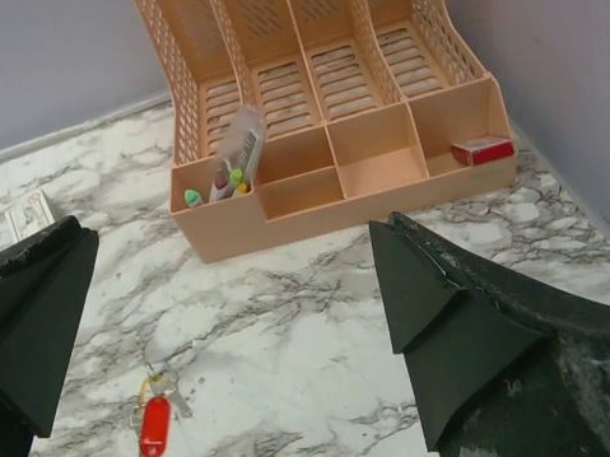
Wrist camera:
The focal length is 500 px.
> How much do the fingers need to go left or right to get in line with the red key?
A) left: 2.9 inches
B) right: 2.9 inches
A) left: 2.9 inches
> Given the gripper's current pointing direction, how far ahead of the fingertips is the red key?
A) 1.3 inches
B) 0.7 inches
A) 1.3 inches
